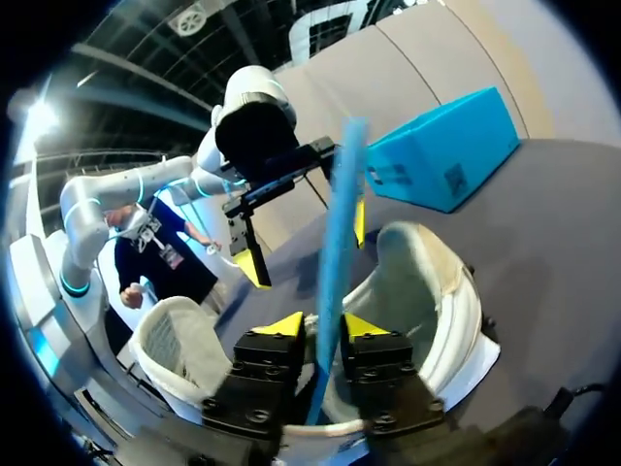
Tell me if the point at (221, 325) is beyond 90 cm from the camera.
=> no
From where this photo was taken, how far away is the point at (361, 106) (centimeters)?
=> Somewhere near 149.8 cm.
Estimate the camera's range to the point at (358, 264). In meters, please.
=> Around 0.343 m.
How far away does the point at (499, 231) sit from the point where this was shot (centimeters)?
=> Estimated at 17.9 cm.
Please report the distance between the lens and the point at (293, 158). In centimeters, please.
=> The camera is 18.5 cm from the point at (293, 158).
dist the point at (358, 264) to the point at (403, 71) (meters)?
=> Somewhere around 1.892 m.
